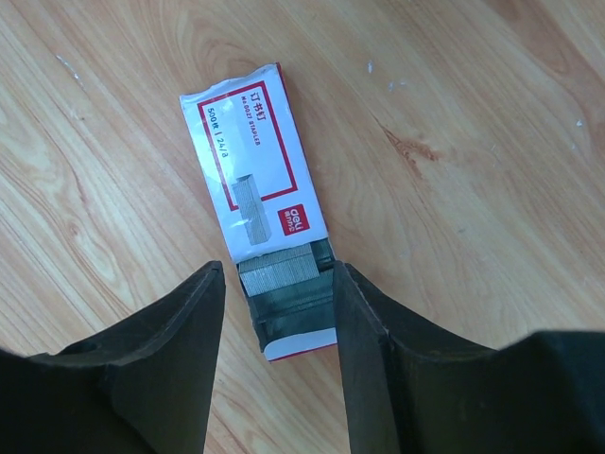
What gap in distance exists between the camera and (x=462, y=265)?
0.166 meters

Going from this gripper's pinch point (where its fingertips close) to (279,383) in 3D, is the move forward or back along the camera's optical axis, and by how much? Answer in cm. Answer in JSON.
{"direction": "forward", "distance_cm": 2.4}

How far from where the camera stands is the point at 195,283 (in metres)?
0.118

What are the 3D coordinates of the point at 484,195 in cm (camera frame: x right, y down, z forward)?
(7.1, -1.2, 16.3)

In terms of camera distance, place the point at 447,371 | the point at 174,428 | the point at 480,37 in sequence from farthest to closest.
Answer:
the point at 480,37 → the point at 174,428 → the point at 447,371

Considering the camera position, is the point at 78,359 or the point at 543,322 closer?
the point at 78,359

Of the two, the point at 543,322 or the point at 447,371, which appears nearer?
the point at 447,371

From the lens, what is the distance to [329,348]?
0.559ft

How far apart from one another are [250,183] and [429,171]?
70mm

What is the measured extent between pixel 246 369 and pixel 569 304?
0.134 metres

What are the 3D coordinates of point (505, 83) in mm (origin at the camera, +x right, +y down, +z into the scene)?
(77, -55, 159)

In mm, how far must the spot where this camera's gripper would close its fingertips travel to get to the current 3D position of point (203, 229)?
35

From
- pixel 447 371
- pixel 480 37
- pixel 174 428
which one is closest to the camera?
pixel 447 371

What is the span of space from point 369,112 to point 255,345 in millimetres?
106

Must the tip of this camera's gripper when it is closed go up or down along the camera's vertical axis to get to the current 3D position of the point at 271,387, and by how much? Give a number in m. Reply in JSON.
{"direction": "down", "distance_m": 0.051}

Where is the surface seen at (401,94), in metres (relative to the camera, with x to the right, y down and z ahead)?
(0.038, -0.052, 0.160)

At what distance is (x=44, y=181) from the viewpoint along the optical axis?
6.46 inches

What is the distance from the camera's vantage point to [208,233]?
0.544 feet

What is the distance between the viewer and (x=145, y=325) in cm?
8.6

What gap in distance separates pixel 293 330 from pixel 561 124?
0.130 meters

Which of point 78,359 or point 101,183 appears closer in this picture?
point 78,359

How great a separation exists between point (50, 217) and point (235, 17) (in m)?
0.113

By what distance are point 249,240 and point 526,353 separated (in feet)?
0.405

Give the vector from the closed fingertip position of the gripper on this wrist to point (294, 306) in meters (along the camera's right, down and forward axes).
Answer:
(0.012, 0.014, 0.011)

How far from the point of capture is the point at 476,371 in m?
0.044

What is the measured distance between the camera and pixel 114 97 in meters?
0.161

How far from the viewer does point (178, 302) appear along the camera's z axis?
10.2 centimetres
